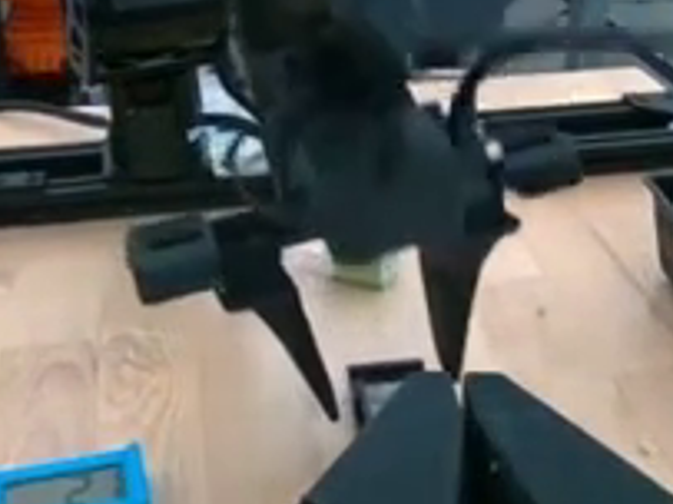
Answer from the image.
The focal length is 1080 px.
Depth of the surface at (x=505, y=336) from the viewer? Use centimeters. 52.8 cm
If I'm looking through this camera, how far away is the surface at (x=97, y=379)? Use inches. 19.8 in
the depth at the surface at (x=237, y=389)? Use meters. 0.496 m
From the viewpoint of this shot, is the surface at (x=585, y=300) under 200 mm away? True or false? false
